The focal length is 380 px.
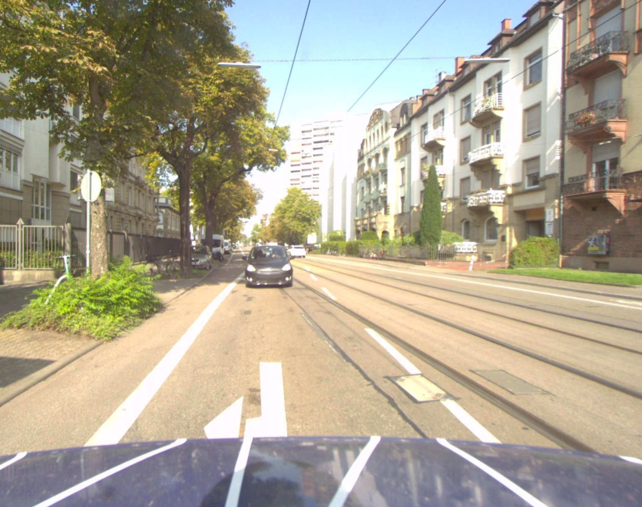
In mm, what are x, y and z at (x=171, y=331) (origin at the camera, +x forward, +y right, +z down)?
(7034, -3011, 1540)

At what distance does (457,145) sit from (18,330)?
3714 centimetres

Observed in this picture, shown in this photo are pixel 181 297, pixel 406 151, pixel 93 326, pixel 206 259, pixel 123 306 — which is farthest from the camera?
pixel 406 151

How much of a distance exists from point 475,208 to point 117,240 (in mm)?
26415

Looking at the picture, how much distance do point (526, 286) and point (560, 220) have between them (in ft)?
33.6

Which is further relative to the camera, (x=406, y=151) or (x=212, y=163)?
(x=406, y=151)

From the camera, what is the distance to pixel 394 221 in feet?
164

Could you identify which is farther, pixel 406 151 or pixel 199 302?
pixel 406 151

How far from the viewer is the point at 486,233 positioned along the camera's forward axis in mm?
32658

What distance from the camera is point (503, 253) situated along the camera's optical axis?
30.3m

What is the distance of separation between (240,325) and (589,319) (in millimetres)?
7730

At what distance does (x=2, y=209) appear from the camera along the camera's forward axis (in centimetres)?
1686

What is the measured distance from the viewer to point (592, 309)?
38.7 ft

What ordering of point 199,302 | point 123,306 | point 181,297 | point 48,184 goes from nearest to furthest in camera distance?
point 123,306 → point 199,302 → point 181,297 → point 48,184

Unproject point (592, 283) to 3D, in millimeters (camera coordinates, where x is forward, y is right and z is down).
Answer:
(17298, 10336, 1168)

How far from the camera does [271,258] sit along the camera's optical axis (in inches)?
627

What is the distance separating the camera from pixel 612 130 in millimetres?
22246

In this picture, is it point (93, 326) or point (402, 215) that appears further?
point (402, 215)

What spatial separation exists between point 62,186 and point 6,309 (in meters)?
20.1

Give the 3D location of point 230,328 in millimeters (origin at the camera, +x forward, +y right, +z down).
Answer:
(7280, -1854, 1498)

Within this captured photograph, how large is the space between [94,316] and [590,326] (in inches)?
379

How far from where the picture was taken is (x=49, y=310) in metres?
5.80

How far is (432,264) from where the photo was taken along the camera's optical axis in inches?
1133
